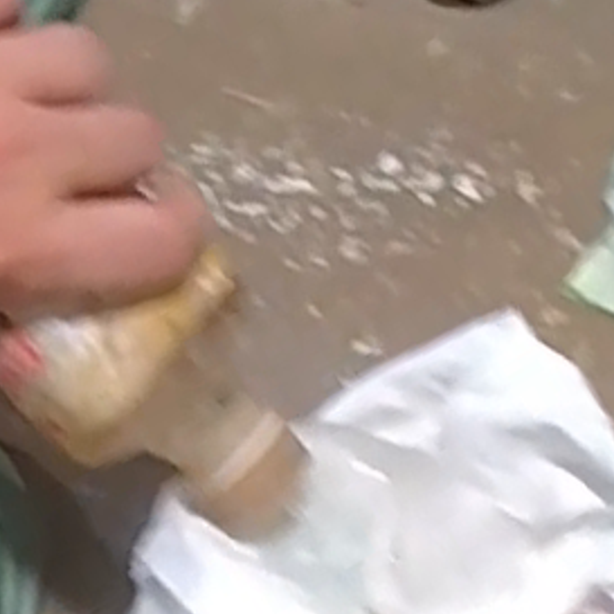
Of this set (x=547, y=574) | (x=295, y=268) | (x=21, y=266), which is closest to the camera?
(x=21, y=266)

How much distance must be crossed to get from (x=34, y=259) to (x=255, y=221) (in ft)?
0.839

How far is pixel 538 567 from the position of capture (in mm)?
330

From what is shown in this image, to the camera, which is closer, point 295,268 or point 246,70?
point 295,268

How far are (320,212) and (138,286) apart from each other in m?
0.236

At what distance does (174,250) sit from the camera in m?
0.310

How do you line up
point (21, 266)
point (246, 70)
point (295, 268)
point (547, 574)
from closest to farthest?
point (21, 266) → point (547, 574) → point (295, 268) → point (246, 70)

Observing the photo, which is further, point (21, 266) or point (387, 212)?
point (387, 212)

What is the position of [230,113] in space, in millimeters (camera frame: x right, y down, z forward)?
(-33, -84, 563)

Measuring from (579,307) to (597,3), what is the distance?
162mm

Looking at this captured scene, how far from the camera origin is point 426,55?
0.583 meters

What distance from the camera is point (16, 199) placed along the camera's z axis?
282 mm

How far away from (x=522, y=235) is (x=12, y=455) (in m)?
0.219

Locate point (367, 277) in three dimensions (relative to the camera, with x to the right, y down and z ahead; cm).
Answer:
(2.4, -1.2, 52.4)

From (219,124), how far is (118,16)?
3.04 inches

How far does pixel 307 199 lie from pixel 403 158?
45 millimetres

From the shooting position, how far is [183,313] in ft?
1.042

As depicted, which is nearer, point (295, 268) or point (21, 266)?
point (21, 266)

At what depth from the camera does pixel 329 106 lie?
1.866 feet

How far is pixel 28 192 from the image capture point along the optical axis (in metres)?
0.285

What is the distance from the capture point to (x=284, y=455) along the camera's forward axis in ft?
1.129

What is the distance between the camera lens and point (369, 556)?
354mm

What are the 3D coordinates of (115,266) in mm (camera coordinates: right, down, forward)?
(-44, -9, 299)
